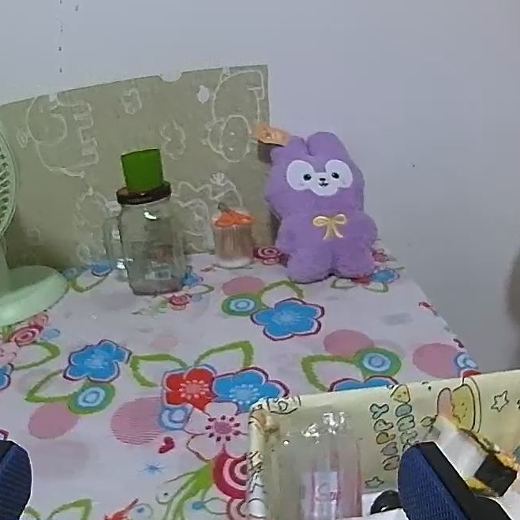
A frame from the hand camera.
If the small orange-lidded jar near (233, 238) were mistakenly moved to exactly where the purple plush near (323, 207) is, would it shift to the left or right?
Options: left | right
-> right
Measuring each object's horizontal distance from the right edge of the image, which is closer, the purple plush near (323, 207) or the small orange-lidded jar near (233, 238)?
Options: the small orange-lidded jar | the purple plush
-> the purple plush
